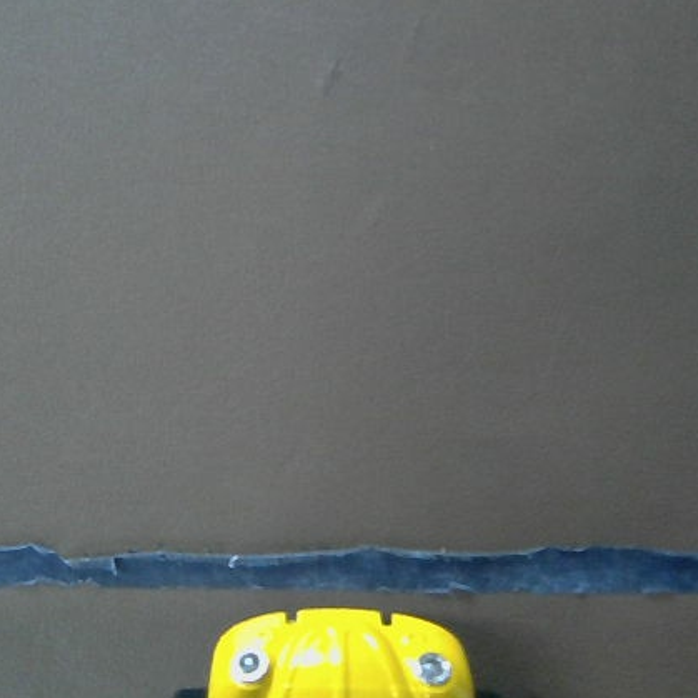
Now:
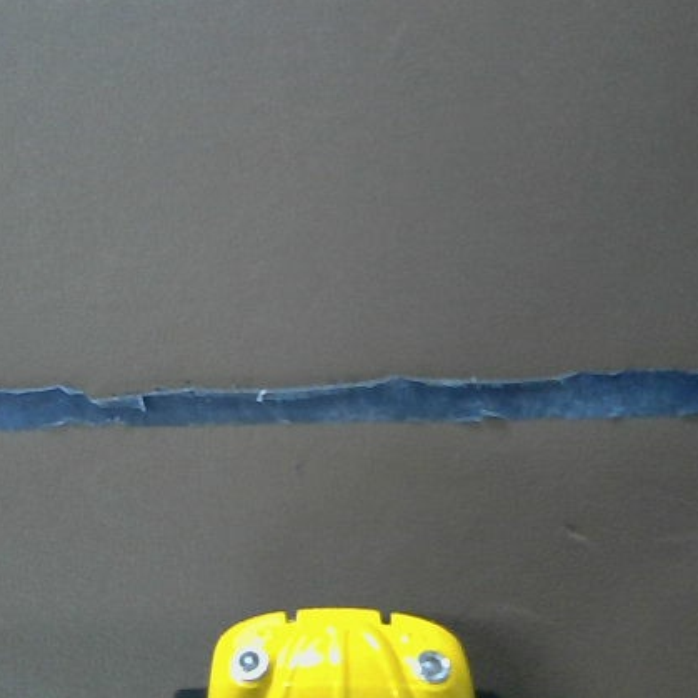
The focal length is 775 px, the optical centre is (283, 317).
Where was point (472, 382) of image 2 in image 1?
[441, 554]
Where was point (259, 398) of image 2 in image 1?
[230, 564]
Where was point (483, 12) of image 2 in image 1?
[459, 186]
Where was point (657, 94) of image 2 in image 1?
[627, 273]
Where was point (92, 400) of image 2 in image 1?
[64, 560]
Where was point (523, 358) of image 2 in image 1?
[492, 532]
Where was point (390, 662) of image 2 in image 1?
moved
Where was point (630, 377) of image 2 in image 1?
[596, 553]
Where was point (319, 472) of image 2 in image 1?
hidden
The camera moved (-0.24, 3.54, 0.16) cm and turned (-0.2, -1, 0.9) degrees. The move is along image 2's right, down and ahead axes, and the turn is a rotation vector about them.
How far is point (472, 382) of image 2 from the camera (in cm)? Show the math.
In image 1: (441, 554)
Lens distortion: small
Corrected for the turn = (441, 554) rotated by (0.2, 1, -0.9) degrees = (459, 549)
Shift in y = 549 - 382 = 167 px
Pixels from centre = 549 - 317 = 232 px
Depth = (focal length · move down - pixels from centre · move ahead) / shift = (775 · 3.54 - 232 · 0.16) / 167 = (2743.5 - 37.12) / 167 = 2706.38 / 167 = 16.2 cm
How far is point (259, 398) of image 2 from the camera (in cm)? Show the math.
In image 1: (230, 564)
Lens distortion: small
Corrected for the turn = (230, 564) rotated by (0.2, 1, -0.9) degrees = (247, 561)
Shift in y = 561 - 398 = 163 px
Pixels from centre = 561 - 317 = 244 px
Depth = (focal length · move down - pixels from centre · move ahead) / shift = (775 · 3.54 - 244 · 0.16) / 163 = (2743.5 - 39.04) / 163 = 2704.46 / 163 = 16.6 cm
